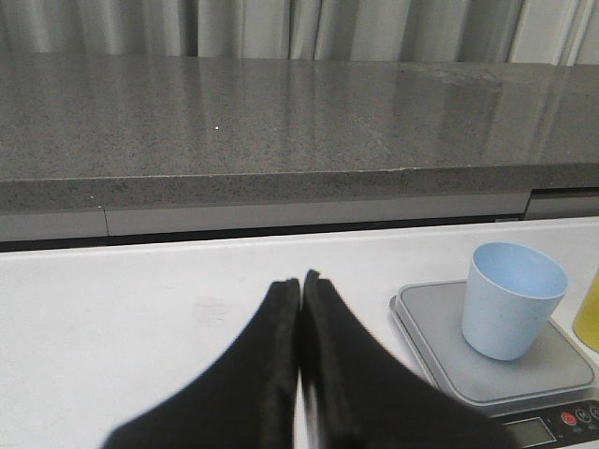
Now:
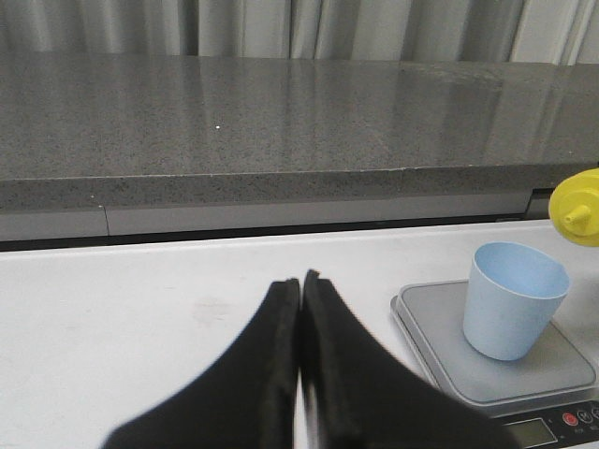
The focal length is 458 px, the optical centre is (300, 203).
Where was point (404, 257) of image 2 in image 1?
[403, 257]
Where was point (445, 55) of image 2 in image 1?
[444, 56]
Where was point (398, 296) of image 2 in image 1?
[397, 297]
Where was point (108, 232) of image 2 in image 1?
[107, 232]
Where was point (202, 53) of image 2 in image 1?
[202, 54]
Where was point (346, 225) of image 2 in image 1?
[346, 226]
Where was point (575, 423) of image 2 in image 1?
[573, 422]
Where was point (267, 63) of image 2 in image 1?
[266, 63]
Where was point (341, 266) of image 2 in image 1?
[340, 266]
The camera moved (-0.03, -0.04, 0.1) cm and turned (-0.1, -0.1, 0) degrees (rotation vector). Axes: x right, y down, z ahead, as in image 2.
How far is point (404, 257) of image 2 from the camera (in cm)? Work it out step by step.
Match in image 1: (403, 257)
Lens distortion: small
With the camera's turn undone = (403, 257) rotated by (0.1, 0.1, 0) degrees = (404, 256)
Parallax in y = 256 - 257 = -1 px, too small to triangulate
Estimated depth ≈ 58.9 cm
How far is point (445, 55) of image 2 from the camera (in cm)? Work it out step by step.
Match in image 1: (444, 56)
Lens distortion: small
With the camera's turn undone = (444, 56) rotated by (0.1, 0.1, 0) degrees = (445, 55)
Parallax in x = 445 - 445 = 0 px, too small to triangulate
Estimated depth ≈ 121.9 cm
